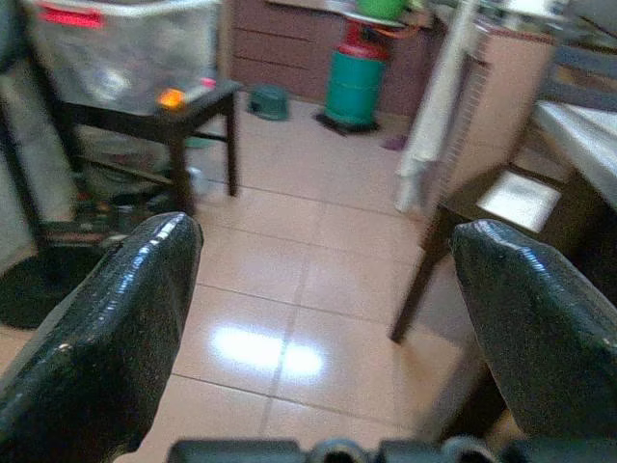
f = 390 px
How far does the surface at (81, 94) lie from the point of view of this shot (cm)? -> 98.8
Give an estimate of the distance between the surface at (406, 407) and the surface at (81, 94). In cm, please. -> 109.3
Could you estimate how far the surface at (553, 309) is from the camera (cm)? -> 6.5
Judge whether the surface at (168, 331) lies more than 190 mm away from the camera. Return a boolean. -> false
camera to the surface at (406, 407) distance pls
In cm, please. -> 89.1
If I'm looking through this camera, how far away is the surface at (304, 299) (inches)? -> 44.1
